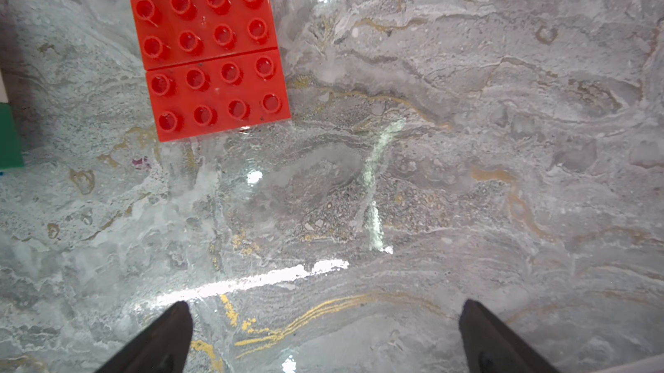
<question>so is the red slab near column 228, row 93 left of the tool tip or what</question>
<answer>Yes</answer>
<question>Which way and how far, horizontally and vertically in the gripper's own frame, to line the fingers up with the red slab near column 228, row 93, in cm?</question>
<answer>You'd move 4.7 cm left and 5.4 cm up.</answer>
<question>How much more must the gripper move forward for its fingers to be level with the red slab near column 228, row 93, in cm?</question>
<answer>About 7.1 cm, forward only.</answer>
